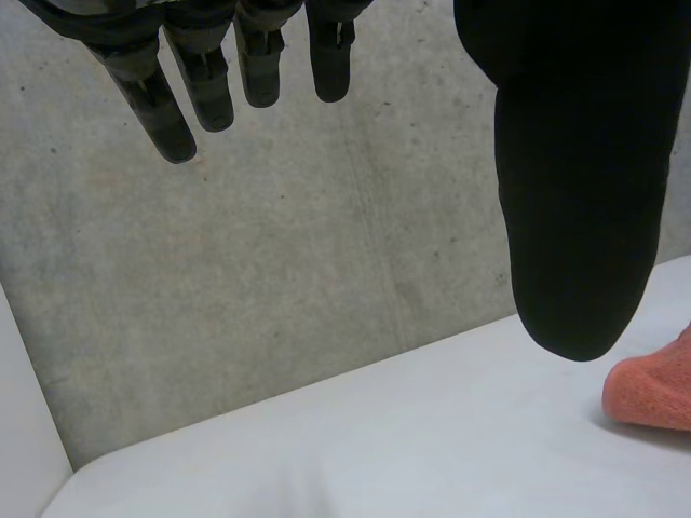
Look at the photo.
the towel located at (x=653, y=390)-to-spot at (x=540, y=357) depth gap (millimeters):
229
the spot at (x=32, y=43) to the towel located at (x=653, y=390) dist (millimeters):
865
camera depth of the spot at (x=32, y=43) (millimeters):
600
the spot at (x=241, y=255) to the spot at (x=540, y=357) straight line (millimeters):
477
depth to the spot at (x=432, y=75) (millimeters):
728
the spot at (x=71, y=379) camera distance (millimeters):
651
the spot at (x=241, y=255) to the spot at (x=462, y=441) depth separation (millimeters):
228
